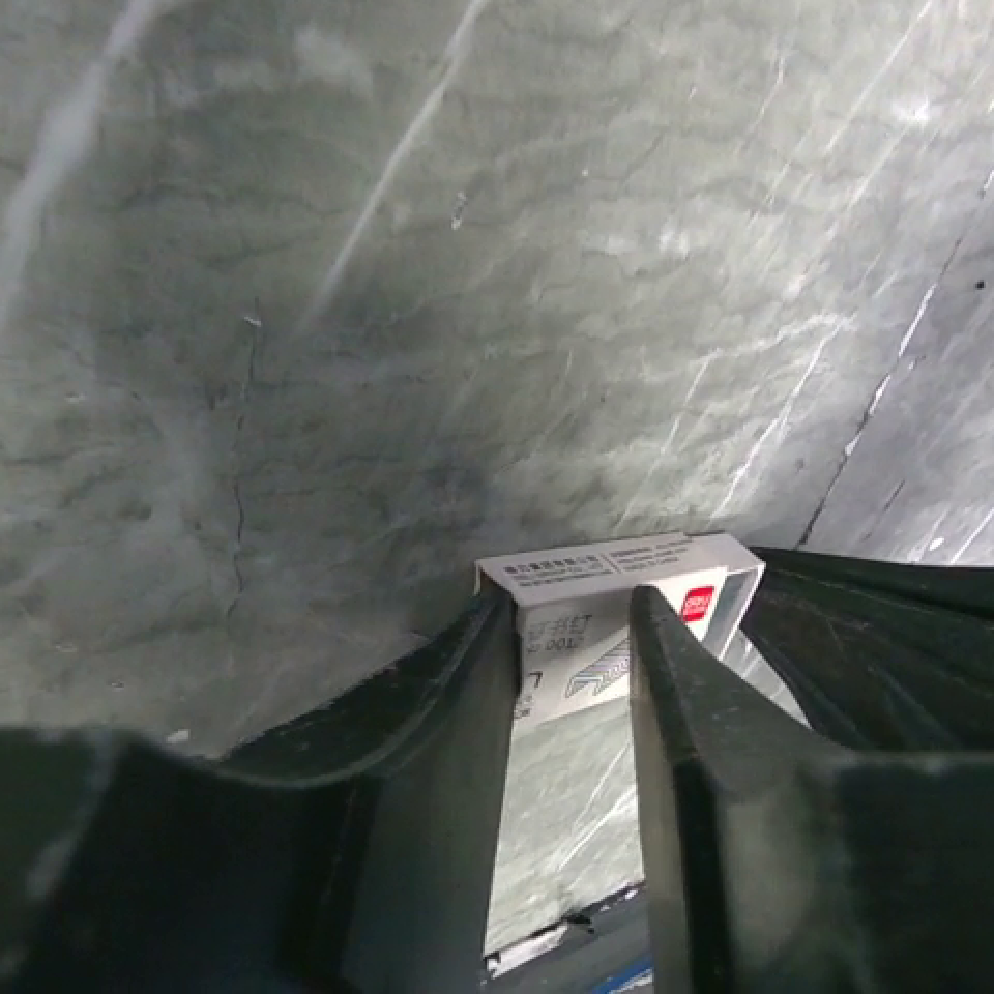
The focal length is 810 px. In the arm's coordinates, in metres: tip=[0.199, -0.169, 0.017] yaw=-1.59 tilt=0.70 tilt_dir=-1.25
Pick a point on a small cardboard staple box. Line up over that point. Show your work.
Small cardboard staple box: pixel (570, 591)
Going straight down, the gripper lands at: (573, 598)
Error right in the picture ≈ -0.002 m
Error up in the picture ≈ 0.006 m
Picture right, in the arm's axes = (cos(yaw), sin(yaw)) = (cos(-1.59), sin(-1.59)) = (-0.019, -1.000)
Picture up, in the arm's axes = (-sin(yaw), cos(yaw)) = (1.000, -0.019)
Move = error right × picture right + error up × picture up = -0.002 × (-0.019, -1.000) + 0.006 × (1.000, -0.019) = (0.006, 0.002) m
New position = tip + move = (0.199, -0.169) + (0.006, 0.002) = (0.205, -0.167) m
Distance to move = √(0.006² + 0.002²) = 0.006 m
Lined up already (within 0.02 m)? 0.006 < 0.02, so yes
